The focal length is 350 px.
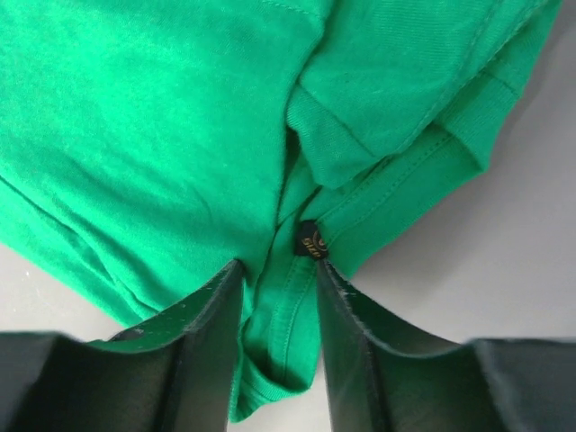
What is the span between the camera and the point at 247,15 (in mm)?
106

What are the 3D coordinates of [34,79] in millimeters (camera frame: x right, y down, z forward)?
(-107, -59, 147)

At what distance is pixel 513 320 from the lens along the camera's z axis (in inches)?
5.37

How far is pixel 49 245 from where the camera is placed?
19.1cm

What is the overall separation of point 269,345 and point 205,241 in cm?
6.3

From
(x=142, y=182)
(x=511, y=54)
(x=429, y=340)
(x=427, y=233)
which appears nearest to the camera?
(x=429, y=340)

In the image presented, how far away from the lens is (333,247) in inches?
5.63

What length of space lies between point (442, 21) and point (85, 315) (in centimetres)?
23.7

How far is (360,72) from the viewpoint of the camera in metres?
0.10

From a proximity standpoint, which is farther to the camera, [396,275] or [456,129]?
[396,275]

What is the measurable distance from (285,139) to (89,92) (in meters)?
0.09

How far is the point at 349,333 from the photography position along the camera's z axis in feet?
0.26

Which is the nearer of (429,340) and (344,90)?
(429,340)

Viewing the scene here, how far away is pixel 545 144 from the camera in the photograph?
107 mm

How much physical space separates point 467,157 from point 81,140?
0.16 meters

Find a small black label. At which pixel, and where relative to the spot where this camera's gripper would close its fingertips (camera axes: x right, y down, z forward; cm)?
(309, 238), offset (1.2, -1.2, -0.6)

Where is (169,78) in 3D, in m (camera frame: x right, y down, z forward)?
(-0.042, -0.050, 0.125)

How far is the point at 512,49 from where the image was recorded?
0.320ft

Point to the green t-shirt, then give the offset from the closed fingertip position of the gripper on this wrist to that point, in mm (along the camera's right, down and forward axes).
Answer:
(135, 135), offset (-60, -55, -4)
